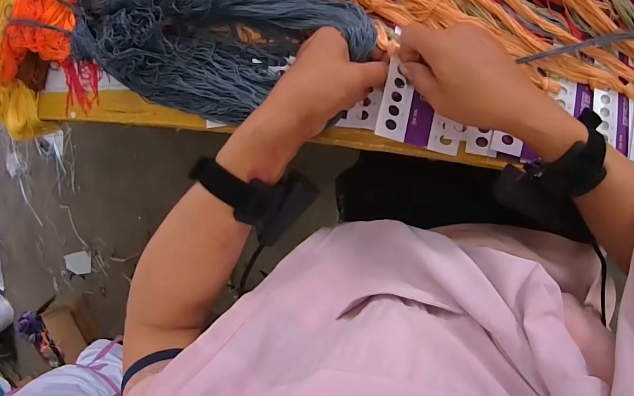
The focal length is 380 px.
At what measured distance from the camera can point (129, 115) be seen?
1.508 ft

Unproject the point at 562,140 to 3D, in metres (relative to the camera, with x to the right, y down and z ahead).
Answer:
(0.172, -0.042, 0.223)

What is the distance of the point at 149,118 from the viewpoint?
1.463 feet

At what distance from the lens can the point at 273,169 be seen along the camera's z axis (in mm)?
294

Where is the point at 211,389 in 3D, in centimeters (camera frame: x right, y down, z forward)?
(-7.7, 12.8, 22.6)

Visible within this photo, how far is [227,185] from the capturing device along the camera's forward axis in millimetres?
286

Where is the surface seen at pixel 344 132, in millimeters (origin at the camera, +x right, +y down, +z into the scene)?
(26, -64, 366)

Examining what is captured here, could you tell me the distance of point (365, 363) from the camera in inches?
7.96

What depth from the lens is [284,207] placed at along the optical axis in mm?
336

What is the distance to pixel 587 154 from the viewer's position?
21.3cm

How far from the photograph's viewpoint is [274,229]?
0.346 meters

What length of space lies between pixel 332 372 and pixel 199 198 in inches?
6.41

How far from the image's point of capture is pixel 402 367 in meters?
0.191
